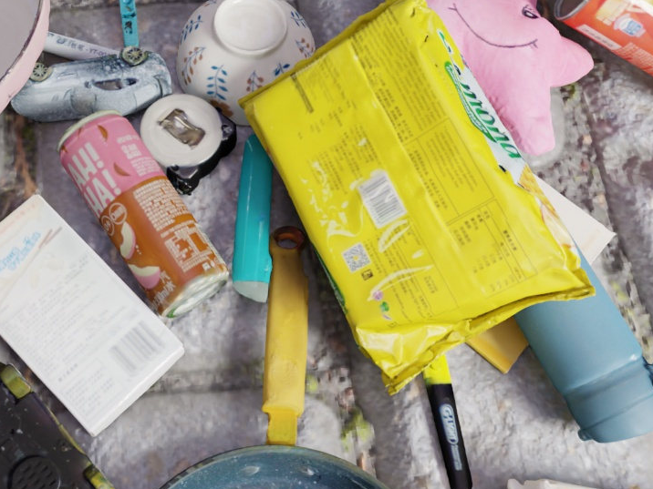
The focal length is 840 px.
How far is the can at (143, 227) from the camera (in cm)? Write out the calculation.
Edges: (80, 120), (200, 303)
Physical size across the view ≈ 15.4 cm
Size in the image = √((200 - 80)² + (303 - 120)²) = 219 px
Distance = focal length · physical size / size in the image = 840 · 15.4 / 219 = 59.1 cm
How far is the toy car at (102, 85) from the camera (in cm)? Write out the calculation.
Edges: (10, 106), (170, 72)
Physical size across the view ≈ 12.3 cm
Size in the image = √((170 - 10)² + (106 - 72)²) = 164 px
Distance = focal length · physical size / size in the image = 840 · 12.3 / 164 = 63.0 cm
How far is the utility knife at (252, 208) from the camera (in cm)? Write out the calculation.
Edges: (262, 144), (249, 299)
Physical size across the view ≈ 11.4 cm
Size in the image = √((262 - 249)² + (299 - 144)²) = 156 px
Distance = focal length · physical size / size in the image = 840 · 11.4 / 156 = 61.4 cm
